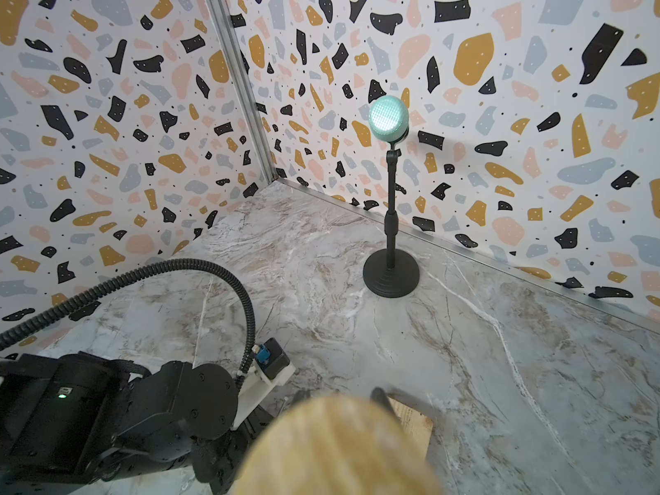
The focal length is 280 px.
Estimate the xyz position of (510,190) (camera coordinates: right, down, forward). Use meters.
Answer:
(0.327, -0.096, 0.489)

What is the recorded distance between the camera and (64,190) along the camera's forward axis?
584mm

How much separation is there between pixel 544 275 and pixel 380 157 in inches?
16.00

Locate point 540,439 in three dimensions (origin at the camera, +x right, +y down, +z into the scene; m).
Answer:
(0.278, 0.236, 0.356)

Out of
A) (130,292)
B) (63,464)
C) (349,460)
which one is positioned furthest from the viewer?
(130,292)

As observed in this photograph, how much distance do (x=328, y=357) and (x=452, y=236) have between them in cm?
37.6

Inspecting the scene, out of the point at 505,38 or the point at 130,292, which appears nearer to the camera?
the point at 505,38

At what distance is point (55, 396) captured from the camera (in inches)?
8.41

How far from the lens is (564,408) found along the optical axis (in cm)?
37.4

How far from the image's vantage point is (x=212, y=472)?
29.2 cm

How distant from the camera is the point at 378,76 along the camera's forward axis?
52.5 cm

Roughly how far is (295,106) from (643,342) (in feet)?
2.608

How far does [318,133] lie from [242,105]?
0.823 ft

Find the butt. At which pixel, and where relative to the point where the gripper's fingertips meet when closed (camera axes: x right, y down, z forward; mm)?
(335, 450), offset (-3, -3, -26)

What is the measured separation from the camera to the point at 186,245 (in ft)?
2.682

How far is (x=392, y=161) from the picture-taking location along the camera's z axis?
0.400 metres

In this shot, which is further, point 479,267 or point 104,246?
point 104,246

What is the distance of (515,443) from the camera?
0.358 meters
